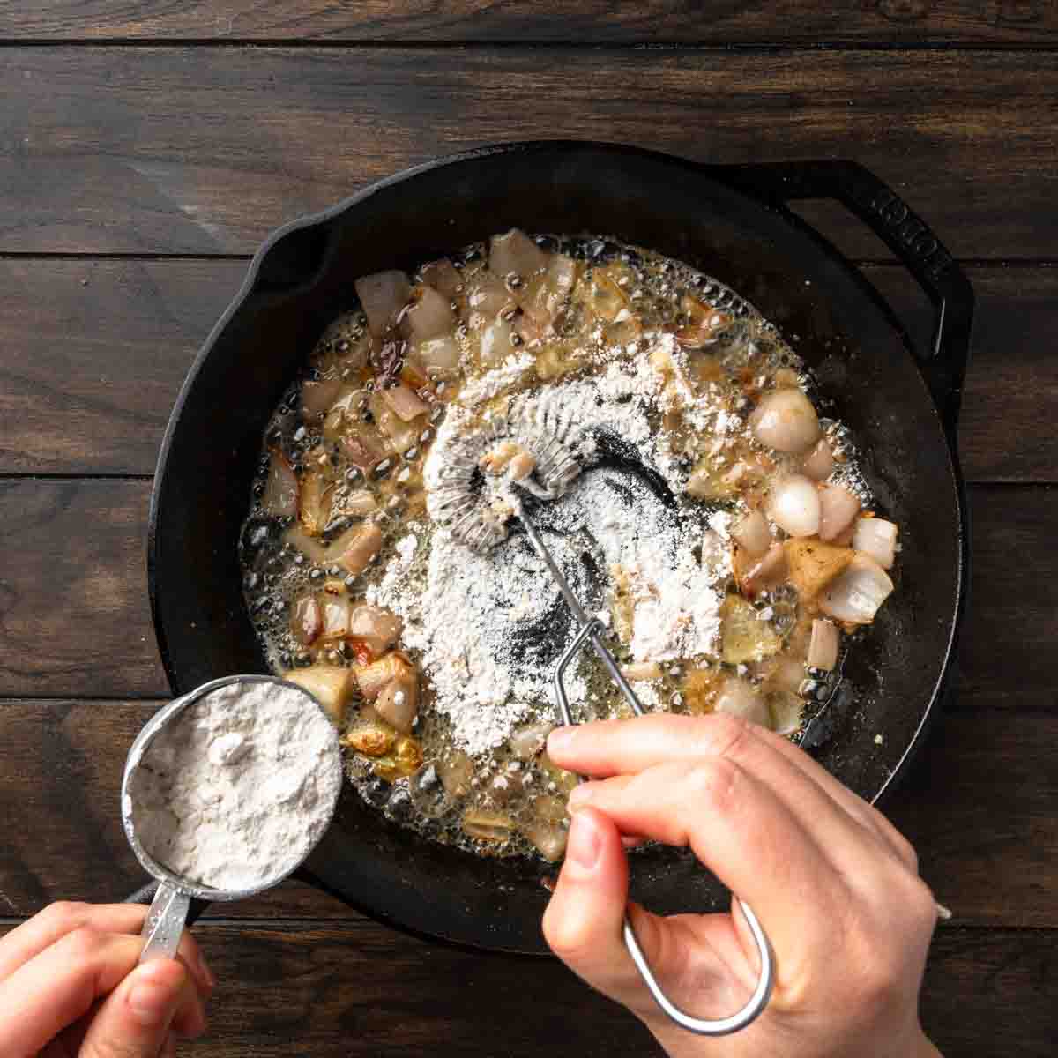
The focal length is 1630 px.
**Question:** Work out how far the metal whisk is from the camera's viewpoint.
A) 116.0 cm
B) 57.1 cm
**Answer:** B)

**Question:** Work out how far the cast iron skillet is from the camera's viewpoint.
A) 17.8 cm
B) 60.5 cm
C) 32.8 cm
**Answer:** B)

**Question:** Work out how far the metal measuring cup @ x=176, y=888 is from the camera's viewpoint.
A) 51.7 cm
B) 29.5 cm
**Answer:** A)

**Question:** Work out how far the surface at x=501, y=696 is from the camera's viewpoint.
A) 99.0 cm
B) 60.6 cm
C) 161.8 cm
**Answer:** B)

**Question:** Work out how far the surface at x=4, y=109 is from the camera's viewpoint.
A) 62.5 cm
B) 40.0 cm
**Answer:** A)

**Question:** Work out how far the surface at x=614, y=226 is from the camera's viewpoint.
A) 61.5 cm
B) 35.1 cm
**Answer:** A)

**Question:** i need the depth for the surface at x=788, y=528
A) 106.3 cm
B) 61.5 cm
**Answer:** B)

